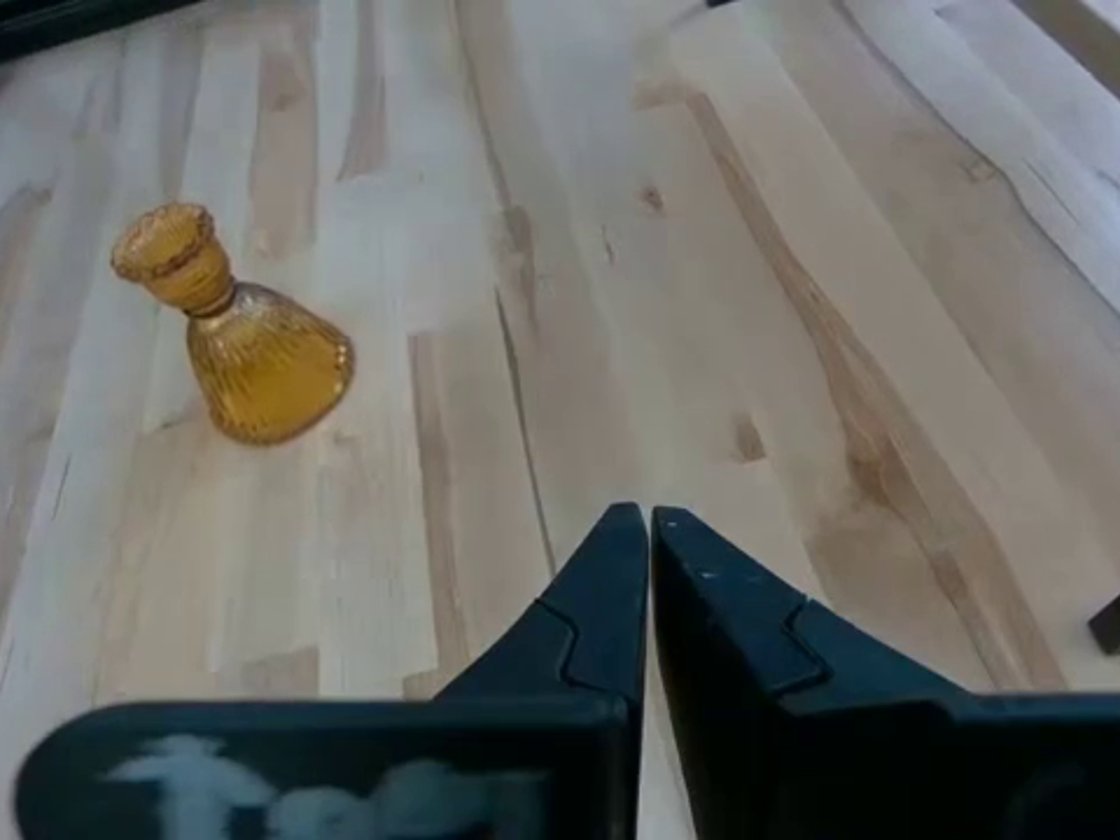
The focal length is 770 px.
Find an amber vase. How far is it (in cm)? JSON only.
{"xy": [269, 353], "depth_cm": 31.3}
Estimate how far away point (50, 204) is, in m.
0.468
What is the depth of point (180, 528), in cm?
31.3
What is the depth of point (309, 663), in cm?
26.9
